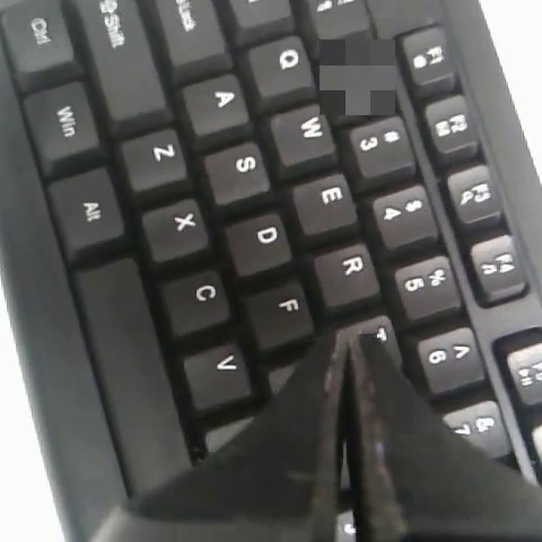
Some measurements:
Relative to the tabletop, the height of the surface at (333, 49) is 1.8 centimetres.
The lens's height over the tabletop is 15.9 centimetres.
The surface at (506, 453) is 1.9 centimetres above the tabletop.
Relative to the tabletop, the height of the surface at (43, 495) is 0.0 centimetres.
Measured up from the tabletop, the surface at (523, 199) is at 1.6 centimetres.
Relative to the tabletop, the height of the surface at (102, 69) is 1.6 centimetres.
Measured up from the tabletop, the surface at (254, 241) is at 1.7 centimetres.
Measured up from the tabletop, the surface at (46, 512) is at 0.0 centimetres.
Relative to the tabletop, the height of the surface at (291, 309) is 1.7 centimetres.
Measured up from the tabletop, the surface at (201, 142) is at 1.6 centimetres.
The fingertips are 3.7 centimetres off the tabletop.
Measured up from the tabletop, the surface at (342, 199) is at 1.8 centimetres.
